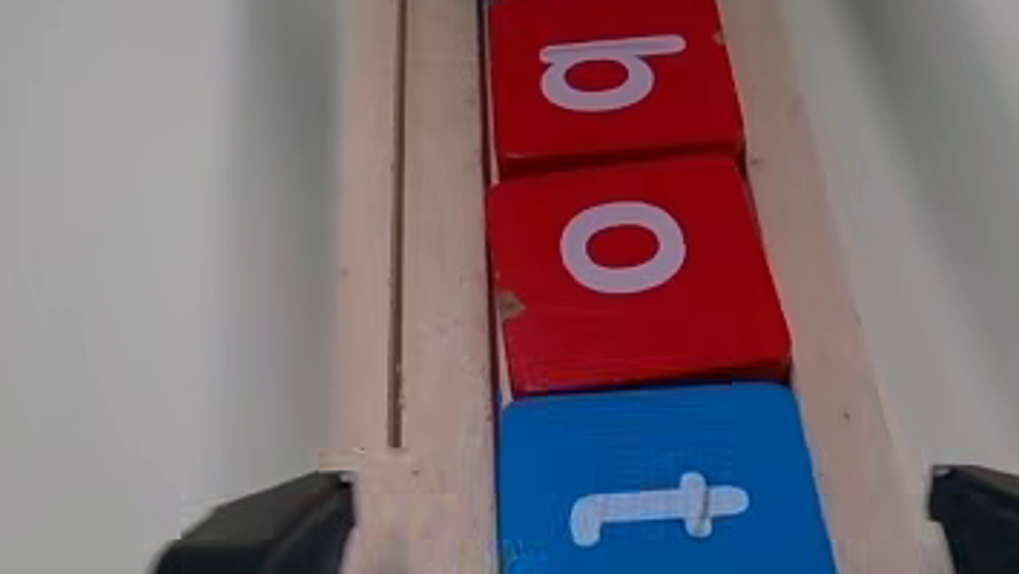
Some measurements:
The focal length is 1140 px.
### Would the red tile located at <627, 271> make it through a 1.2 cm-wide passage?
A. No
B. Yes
A

